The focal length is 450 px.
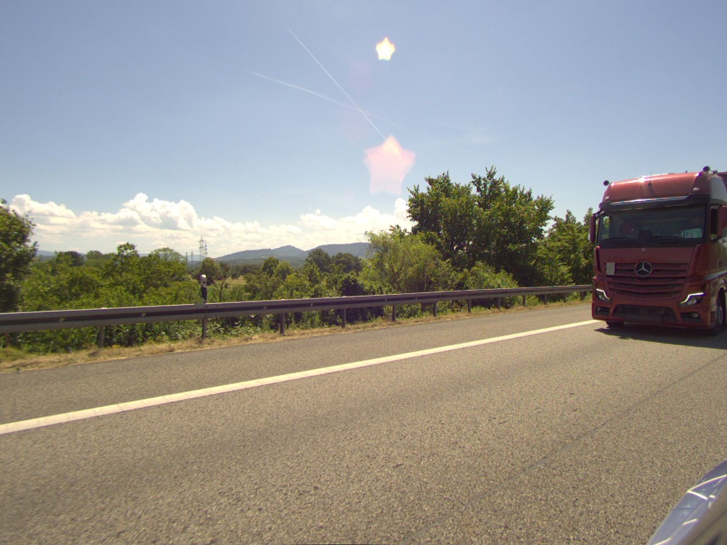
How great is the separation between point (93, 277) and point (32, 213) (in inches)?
85.0

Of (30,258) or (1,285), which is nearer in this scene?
(1,285)

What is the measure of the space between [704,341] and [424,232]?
17.6m

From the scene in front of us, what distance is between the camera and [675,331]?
37.1ft

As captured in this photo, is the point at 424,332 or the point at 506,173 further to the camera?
the point at 506,173

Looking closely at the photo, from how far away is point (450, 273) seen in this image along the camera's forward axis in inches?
944

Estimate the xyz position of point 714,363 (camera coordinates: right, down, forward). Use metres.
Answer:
(5.58, 1.39, 7.52)

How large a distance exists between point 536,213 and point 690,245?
59.6ft

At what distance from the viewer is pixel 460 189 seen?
91.7 feet

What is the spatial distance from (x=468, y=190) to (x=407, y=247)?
372 inches

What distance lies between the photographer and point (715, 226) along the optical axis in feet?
37.0

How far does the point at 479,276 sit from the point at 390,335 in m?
14.0

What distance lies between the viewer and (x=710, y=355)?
27.1 feet

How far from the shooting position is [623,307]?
11.7 m

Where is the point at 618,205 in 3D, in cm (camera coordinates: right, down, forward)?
(653, -168, 1196)

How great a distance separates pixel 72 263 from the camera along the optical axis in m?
13.2

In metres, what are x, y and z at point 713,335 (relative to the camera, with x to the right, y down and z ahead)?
(7.87, 1.37, 10.62)

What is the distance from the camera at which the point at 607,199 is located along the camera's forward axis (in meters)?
12.1

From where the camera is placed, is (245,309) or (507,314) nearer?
(245,309)

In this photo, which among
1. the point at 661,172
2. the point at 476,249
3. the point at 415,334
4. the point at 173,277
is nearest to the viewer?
the point at 415,334

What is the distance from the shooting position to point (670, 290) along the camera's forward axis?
36.2ft

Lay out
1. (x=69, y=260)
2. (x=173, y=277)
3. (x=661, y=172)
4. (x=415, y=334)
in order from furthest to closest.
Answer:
(x=173, y=277)
(x=69, y=260)
(x=661, y=172)
(x=415, y=334)

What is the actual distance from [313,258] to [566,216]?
27000 millimetres
